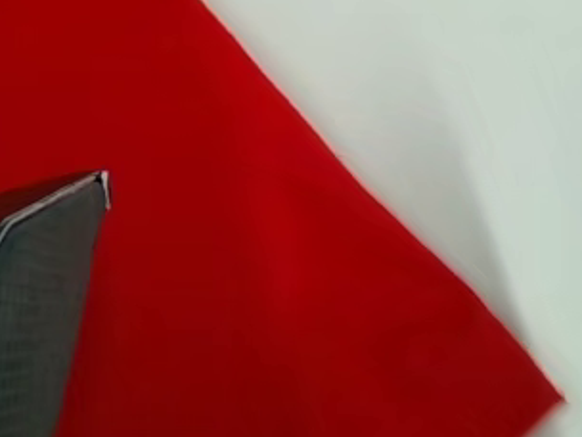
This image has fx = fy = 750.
Query: Pixel column 515, row 48 closer than pixel column 362, row 269? Answer yes or no.
Result: No
Query: Pixel column 345, row 353 closer than pixel column 322, row 94? Answer yes or no.
Result: Yes
Query: Estimate how far from the lens pixel column 519, row 144 is. In m, please. Tell me briefly.
Result: Roughly 0.146 m.
Query: Straight-line distance, pixel column 521, row 165 to pixel column 519, row 144 in m? Tell me briefly.
Result: ~0.005 m
Query: Tell me how far into the scene pixel column 368, row 294 sits, measured from the camera. In m, please. Answer in a sentence.
Result: The camera is 0.133 m from pixel column 368, row 294.
